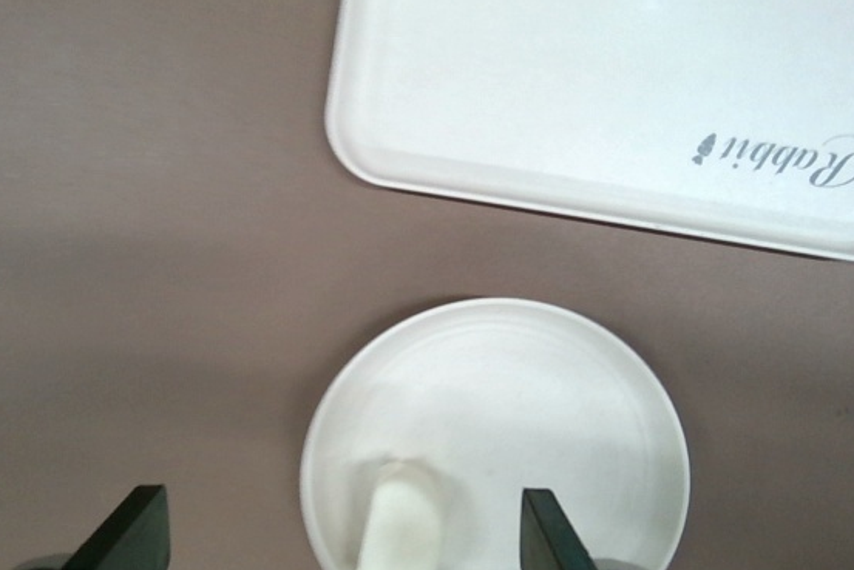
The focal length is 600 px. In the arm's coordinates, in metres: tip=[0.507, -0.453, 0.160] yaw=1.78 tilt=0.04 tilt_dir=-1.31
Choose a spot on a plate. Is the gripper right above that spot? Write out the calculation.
Plate: pixel (561, 414)
Where the gripper would land: (375, 386)
Gap right in the image ≈ 0.099 m
Gap up in the image ≈ -0.017 m
Image right, in the arm's axes = (cos(yaw), sin(yaw)) = (cos(1.78), sin(1.78)) = (-0.208, 0.978)
Image up, in the arm's axes = (-sin(yaw), cos(yaw)) = (-0.978, -0.208)
Move = gap right × image right + gap up × image up = 0.099 × (-0.208, 0.978) + (-0.017) × (-0.978, -0.208) = (-0.004, 0.100) m
Target = tip + move = (0.507, -0.453) + (-0.004, 0.100) = (0.503, -0.353) m
Length of the move = √((-0.004)² + 0.100²) = 0.100 m
Lined up (within 0.02 m)? 0.100 ≥ 0.02, so no
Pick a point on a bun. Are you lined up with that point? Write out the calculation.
Bun: pixel (399, 527)
Where the gripper would land: (375, 386)
Gap right in the image ≈ 0.012 m
Gap up in the image ≈ -0.069 m
Image right, in the arm's axes = (cos(yaw), sin(yaw)) = (cos(1.78), sin(1.78)) = (-0.208, 0.978)
Image up, in the arm's axes = (-sin(yaw), cos(yaw)) = (-0.978, -0.208)
Move = gap right × image right + gap up × image up = 0.012 × (-0.208, 0.978) + (-0.069) × (-0.978, -0.208) = (0.065, 0.026) m
Target = tip + move = (0.507, -0.453) + (0.065, 0.026) = (0.572, -0.427) m
Length of the move = √(0.065² + 0.026²) = 0.070 m
Lined up (within 0.02 m)? 0.070 ≥ 0.02, so no
